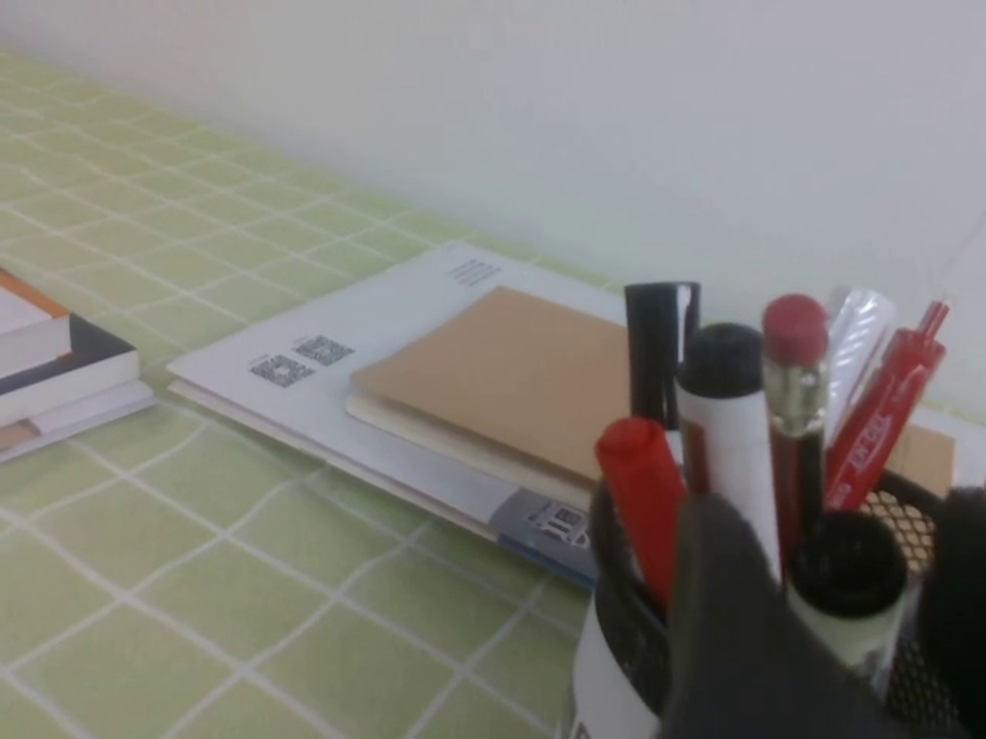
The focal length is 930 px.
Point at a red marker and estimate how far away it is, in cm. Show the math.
Pixel: (860, 450)
Opposite edges: (865, 394), (907, 416)
Span in pixels = sqrt((907 - 865)**2 + (416 - 394)**2) = 47 px
Physical span ~ 1.0 cm
Distance = focal length * physical span / span in pixels = 930 * 1.0 / 47 = 19.8 cm
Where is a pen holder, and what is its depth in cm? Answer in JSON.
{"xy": [621, 670], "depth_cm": 18.4}
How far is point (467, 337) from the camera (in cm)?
39.6
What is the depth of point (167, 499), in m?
0.322
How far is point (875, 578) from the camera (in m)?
0.128
